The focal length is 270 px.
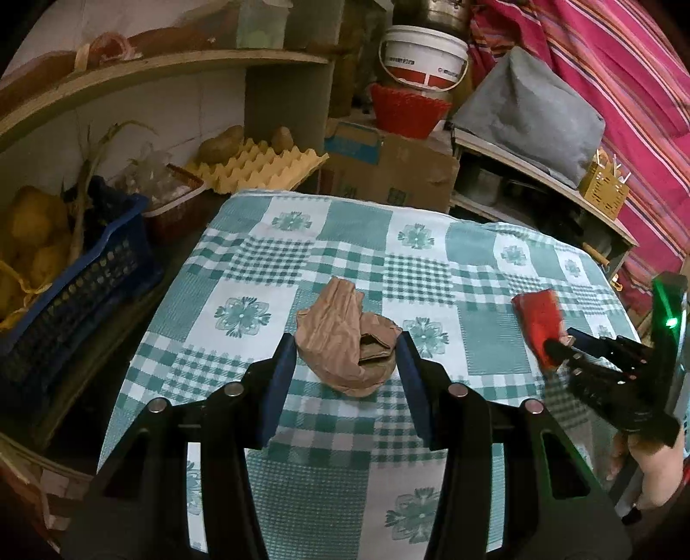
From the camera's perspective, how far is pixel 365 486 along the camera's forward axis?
130 mm

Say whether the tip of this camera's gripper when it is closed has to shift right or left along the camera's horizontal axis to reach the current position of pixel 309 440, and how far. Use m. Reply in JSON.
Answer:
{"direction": "left", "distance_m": 0.023}

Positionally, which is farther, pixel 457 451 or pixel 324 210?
pixel 324 210

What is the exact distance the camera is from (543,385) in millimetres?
189

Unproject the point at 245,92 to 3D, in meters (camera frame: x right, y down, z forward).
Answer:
(-0.289, -0.525, 0.600)

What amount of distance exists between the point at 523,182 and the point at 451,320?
0.81 metres

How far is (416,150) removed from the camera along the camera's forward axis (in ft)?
1.91

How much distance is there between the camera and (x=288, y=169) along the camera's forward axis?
21.66 inches

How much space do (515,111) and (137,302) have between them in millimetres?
1031

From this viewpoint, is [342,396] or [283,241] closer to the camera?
[342,396]

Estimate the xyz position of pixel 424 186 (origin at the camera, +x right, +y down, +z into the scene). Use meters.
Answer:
(0.196, -0.218, 0.616)

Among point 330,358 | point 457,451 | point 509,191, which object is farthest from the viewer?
point 509,191

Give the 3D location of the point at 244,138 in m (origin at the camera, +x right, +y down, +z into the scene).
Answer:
(-0.306, -0.410, 0.693)

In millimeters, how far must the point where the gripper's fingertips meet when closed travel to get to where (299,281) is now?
131

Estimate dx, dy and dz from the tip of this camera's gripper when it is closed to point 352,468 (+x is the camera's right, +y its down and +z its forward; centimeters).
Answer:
(0.5, 9.0, 0.8)

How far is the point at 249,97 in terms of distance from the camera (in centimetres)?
60.8

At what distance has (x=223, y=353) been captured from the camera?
186 millimetres

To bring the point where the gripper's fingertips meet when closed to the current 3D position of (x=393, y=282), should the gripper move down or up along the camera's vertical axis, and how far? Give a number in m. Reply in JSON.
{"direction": "up", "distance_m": 0.026}

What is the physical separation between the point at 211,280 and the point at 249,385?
7.53 inches

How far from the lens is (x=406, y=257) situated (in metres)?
0.30

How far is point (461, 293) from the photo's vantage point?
0.886 feet

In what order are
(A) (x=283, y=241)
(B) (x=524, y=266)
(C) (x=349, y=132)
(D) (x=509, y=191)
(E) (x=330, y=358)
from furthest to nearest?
(D) (x=509, y=191) → (C) (x=349, y=132) → (B) (x=524, y=266) → (A) (x=283, y=241) → (E) (x=330, y=358)

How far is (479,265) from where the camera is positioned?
309mm

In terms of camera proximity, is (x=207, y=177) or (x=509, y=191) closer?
(x=207, y=177)

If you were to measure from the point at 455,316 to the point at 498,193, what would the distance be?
73.8 centimetres

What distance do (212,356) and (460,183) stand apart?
2.834 ft
